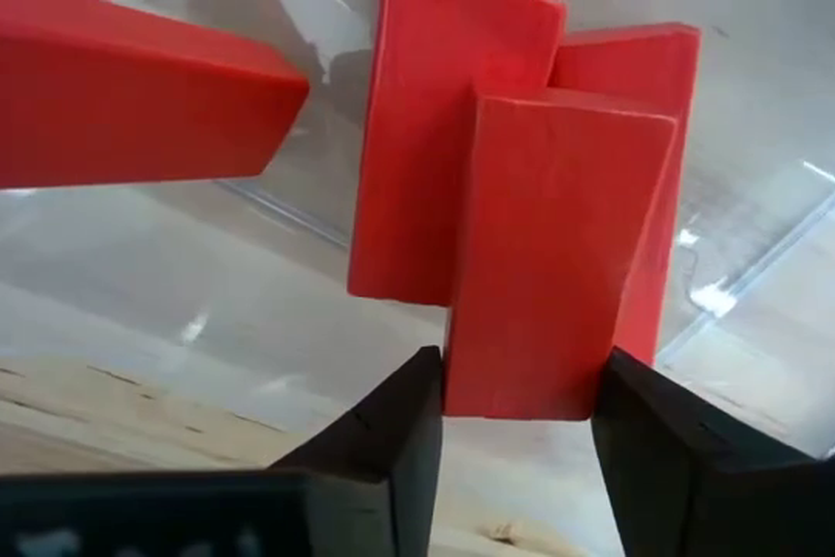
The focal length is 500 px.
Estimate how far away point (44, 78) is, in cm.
6.2
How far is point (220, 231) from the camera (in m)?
0.135
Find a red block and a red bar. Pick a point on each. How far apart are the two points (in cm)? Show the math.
Red block: pixel (119, 95), depth ≈ 7.1 cm
Red bar: pixel (569, 144), depth ≈ 7.5 cm
Gap across the image ≈ 6.5 cm
Depth gap = 7.5 - 7.1 = 0.4 cm
Total distance = √(gap across the image² + depth gap²) = √(6.5² + 0.4²) = 6.5 cm
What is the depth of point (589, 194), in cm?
7.8
